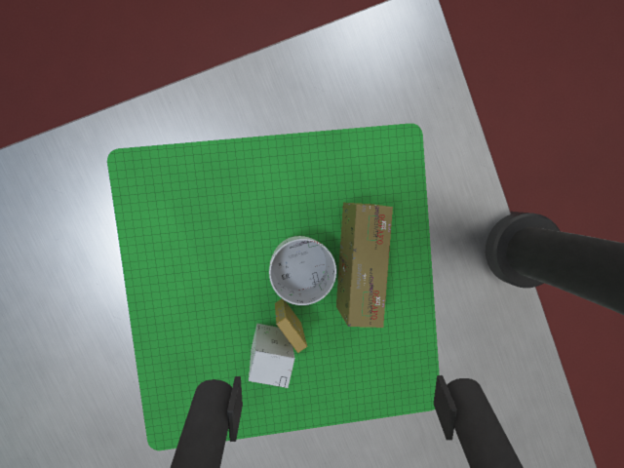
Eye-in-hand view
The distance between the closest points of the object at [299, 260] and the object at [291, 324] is 1 cm.
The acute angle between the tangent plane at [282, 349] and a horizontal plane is 90 degrees.
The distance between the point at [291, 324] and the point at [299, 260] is 9 cm.
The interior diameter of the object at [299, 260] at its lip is 7 cm.
